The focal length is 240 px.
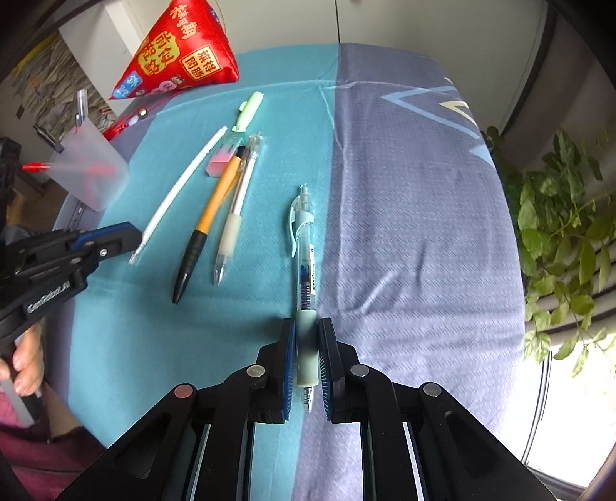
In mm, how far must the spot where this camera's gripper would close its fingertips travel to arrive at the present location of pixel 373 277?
48

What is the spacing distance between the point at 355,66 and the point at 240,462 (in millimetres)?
365

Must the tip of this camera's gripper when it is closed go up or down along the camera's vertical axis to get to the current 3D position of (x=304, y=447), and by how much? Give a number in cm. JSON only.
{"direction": "down", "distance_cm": 6.9}

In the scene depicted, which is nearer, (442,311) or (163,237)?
(442,311)

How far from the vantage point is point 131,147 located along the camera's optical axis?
0.762 feet

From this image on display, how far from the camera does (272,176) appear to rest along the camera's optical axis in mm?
172

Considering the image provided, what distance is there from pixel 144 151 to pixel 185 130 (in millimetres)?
62

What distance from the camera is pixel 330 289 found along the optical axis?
13.6 cm

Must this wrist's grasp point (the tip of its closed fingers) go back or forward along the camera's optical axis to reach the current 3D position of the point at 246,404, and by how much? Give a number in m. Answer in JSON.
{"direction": "back", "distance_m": 0.067}

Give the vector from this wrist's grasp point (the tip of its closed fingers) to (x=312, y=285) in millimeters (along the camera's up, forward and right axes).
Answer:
(24, 4, 3)

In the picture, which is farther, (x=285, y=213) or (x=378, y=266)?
(x=285, y=213)

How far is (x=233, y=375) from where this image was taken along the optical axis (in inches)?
2.95

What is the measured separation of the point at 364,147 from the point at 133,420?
0.947 ft

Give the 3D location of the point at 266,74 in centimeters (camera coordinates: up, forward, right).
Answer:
(25.0, 23.9, -5.1)

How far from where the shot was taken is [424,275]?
0.13 metres

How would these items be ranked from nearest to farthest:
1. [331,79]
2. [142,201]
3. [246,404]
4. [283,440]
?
[246,404] < [283,440] < [142,201] < [331,79]

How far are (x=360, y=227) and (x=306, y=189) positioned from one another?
0.153 ft

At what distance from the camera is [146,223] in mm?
177

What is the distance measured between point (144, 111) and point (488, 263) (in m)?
0.47

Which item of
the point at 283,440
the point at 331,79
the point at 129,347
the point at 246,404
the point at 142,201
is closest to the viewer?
the point at 246,404

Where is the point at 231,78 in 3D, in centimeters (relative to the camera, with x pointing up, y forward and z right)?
(25.2, 23.8, -10.1)

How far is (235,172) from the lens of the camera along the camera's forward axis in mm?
169

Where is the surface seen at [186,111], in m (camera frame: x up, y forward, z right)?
(0.197, 0.233, -0.155)

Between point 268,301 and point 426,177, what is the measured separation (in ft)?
0.48

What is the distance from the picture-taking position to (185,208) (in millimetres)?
174

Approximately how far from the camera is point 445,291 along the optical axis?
0.13 meters

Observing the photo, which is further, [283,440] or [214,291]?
[214,291]
